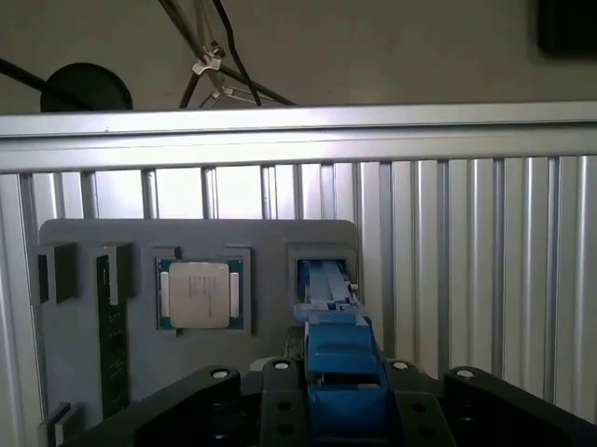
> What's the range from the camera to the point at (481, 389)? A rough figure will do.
Looking through the camera, the point at (481, 389) is about 4 inches away.
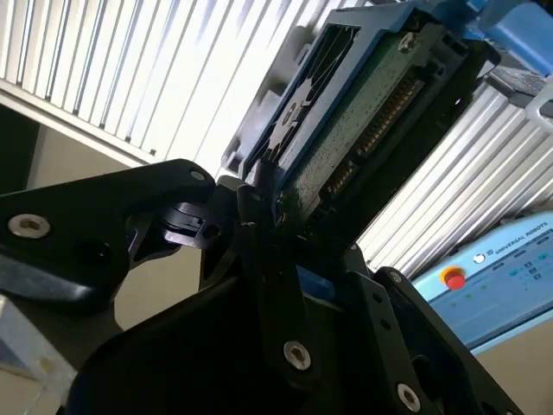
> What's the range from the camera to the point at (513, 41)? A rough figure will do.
Looking through the camera, the point at (513, 41) is about 3 inches away.
